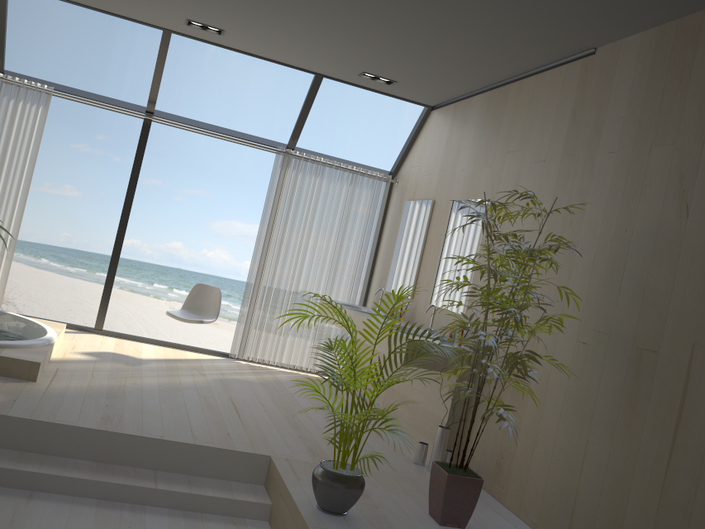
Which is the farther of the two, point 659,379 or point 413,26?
point 413,26

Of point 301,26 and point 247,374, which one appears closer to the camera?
point 301,26

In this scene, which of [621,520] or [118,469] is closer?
[621,520]

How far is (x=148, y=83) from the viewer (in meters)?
16.4

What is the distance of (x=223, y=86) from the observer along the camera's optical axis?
16903mm

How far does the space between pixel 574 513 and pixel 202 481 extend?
1943 mm

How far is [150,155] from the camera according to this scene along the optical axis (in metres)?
16.6

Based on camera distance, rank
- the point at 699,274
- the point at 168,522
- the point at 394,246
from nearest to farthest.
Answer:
the point at 699,274
the point at 168,522
the point at 394,246

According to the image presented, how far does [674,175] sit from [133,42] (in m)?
15.0

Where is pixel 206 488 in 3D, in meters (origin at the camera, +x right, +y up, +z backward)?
(-0.78, -1.19, -3.94)

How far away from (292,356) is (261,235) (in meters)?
1.23

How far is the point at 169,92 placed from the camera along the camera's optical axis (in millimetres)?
16600

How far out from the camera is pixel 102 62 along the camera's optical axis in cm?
1600

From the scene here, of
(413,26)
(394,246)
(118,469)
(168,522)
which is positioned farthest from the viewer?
(394,246)

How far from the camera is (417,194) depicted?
671 centimetres

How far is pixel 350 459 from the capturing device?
452 cm

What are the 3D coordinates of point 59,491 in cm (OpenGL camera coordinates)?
(-145, -112, -363)

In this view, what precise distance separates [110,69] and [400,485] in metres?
14.3

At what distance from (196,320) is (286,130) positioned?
11.5 meters

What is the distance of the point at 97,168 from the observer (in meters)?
16.2

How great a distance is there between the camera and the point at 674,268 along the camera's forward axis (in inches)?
134

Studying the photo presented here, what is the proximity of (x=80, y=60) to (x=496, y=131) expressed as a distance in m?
13.0

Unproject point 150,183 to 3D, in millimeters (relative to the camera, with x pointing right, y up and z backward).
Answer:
(-4659, 1853, -16619)
